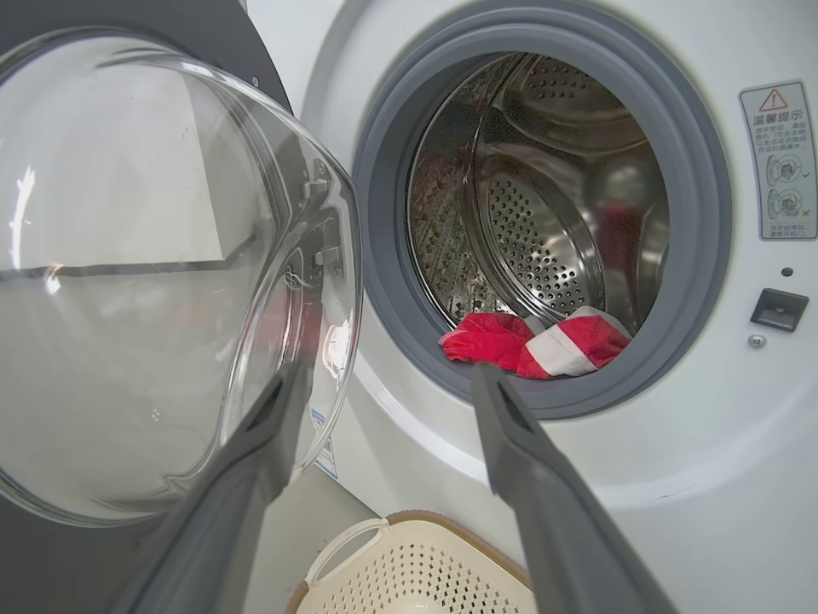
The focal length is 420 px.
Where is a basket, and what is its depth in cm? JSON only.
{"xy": [423, 565], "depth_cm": 53.9}
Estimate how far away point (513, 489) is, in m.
0.081
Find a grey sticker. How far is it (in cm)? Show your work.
Position in the image: (774, 103)
Edges: (771, 86), (795, 240)
Span in the image = sqrt((795 - 771)^2 + (240 - 86)^2) = 156 px
Real span ≈ 8.2 cm
Depth = focal length * real span / span in the image = 420 * 8.2 / 156 = 22.1 cm
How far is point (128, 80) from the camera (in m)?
0.202
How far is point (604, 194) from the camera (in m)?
0.606
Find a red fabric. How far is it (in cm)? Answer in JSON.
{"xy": [491, 338], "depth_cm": 46.5}
